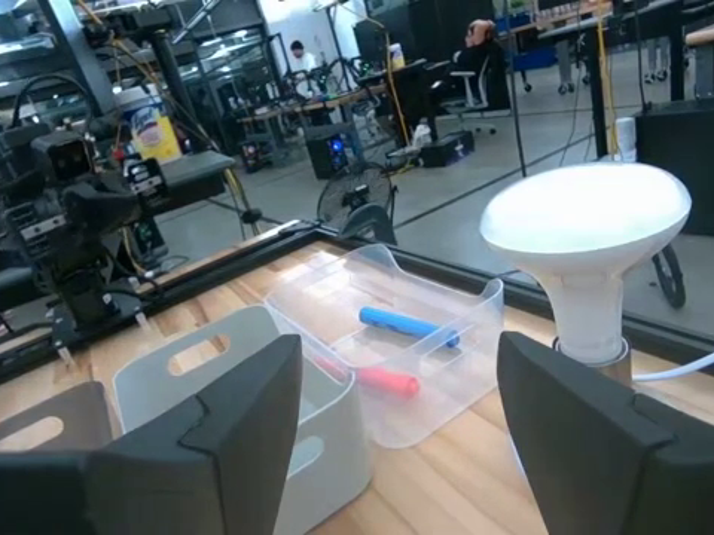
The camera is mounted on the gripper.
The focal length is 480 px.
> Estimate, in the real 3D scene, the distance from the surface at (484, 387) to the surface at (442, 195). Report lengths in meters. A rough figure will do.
They're about 3.13 meters apart.
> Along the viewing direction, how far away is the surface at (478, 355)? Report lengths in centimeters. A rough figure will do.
The depth is 36 centimeters.
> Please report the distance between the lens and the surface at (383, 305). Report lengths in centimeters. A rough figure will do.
Roughly 54 centimeters.
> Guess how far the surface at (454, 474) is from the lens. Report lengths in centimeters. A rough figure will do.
Close to 31 centimeters.
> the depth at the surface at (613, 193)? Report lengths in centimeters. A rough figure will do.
Its depth is about 22 centimeters.
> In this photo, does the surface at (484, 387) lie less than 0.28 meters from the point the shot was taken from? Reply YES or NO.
NO.
